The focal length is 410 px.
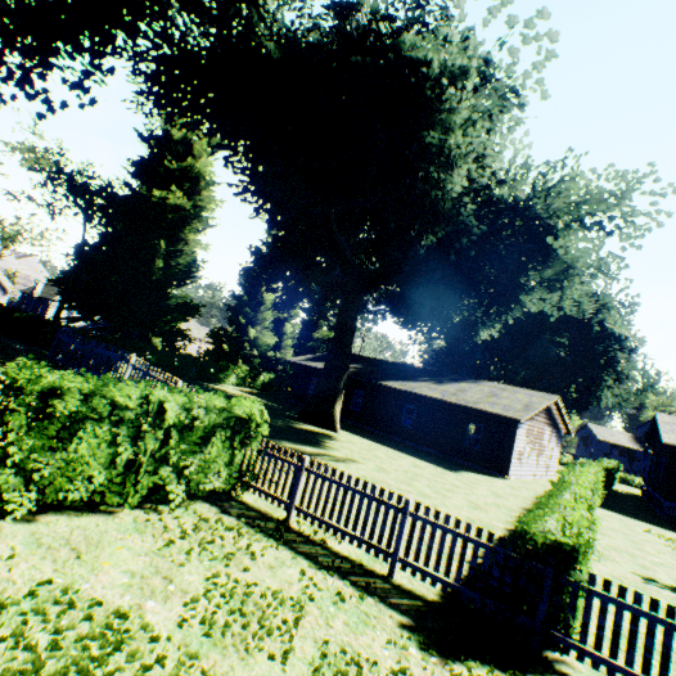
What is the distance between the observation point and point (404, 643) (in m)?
5.86

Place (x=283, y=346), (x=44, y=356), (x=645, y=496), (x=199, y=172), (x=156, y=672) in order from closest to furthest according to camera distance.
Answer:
(x=156, y=672) → (x=44, y=356) → (x=645, y=496) → (x=199, y=172) → (x=283, y=346)

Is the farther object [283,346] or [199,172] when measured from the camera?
[283,346]

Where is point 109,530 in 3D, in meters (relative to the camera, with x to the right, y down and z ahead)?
(-3.58, 3.02, 7.04)

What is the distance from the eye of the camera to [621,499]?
29.2m

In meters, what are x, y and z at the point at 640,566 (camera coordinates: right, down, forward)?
(9.51, 7.11, 12.70)

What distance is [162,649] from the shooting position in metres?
4.71

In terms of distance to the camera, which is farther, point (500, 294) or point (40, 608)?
point (500, 294)

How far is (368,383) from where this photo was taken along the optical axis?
32.6 metres

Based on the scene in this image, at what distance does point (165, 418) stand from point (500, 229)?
1857 centimetres

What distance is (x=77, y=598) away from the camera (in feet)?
17.3

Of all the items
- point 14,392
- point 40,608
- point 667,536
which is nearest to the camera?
point 40,608

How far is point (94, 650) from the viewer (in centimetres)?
454

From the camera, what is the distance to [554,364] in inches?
1832

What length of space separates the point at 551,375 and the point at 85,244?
4989 cm

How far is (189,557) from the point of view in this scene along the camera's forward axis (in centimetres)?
665

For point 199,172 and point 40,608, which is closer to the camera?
point 40,608

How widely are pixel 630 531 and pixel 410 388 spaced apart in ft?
47.0

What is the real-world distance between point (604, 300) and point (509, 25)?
27821mm

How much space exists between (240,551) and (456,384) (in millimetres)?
24970

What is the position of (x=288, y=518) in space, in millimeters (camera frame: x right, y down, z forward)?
(-1010, 3818, 9165)

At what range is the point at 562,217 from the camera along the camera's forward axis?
66.3ft

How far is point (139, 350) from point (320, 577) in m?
28.8
